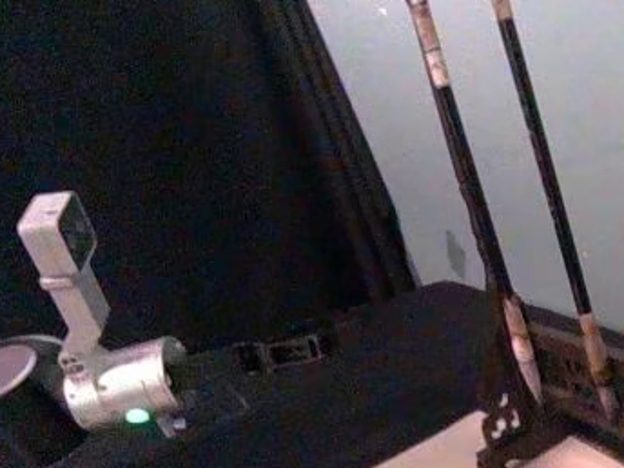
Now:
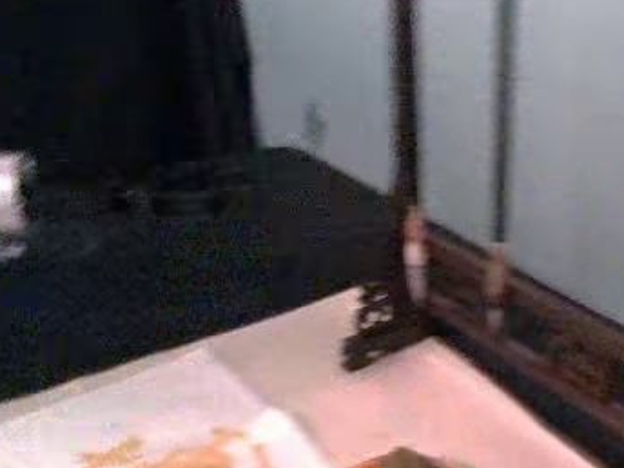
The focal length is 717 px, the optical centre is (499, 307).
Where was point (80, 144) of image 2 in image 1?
[263, 322]
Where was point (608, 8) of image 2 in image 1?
out of view
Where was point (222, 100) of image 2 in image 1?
[375, 255]
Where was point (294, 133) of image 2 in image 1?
[440, 267]
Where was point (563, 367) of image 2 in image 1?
out of view
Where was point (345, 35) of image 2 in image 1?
hidden
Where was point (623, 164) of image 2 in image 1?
out of view
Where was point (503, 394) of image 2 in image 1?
out of view
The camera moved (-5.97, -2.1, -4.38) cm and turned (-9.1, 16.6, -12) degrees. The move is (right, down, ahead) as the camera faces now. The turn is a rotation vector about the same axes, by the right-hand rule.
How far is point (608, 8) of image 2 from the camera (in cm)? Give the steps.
In image 1: out of view, so can't triangulate
Depth by eye: about 52.1 cm
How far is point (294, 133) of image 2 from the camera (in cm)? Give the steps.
In image 1: (440, 267)
Lens distortion: small
With the camera's turn undone = (440, 267) rotated by (9.1, -16.6, 12) degrees = (240, 108)
Disparity in x = 240 - 294 = -54 px
Pixels from centre = 240 - 499 = -259 px
Depth = (focal length * move right - pixels from centre * move ahead) / disparity = (717 * (-5.97) - (-259) * (-4.38)) / (-54) = (-4280.49 - 1134.42) / (-54) = -5414.91 / (-54) = 100.3 cm
